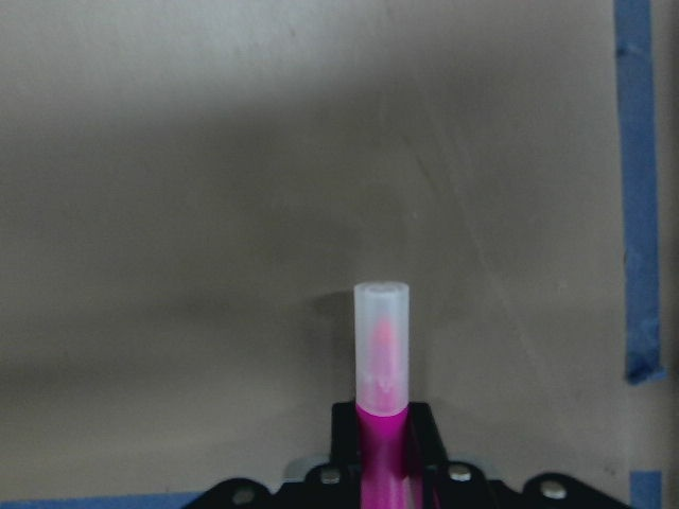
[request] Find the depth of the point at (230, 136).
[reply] ~15 cm.
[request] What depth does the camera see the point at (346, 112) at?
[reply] ~15 cm.
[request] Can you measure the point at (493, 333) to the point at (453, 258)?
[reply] ~3 cm.
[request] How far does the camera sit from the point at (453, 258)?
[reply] ~15 cm.
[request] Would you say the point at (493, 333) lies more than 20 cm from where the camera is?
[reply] No.
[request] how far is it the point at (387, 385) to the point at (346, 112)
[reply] ~8 cm.
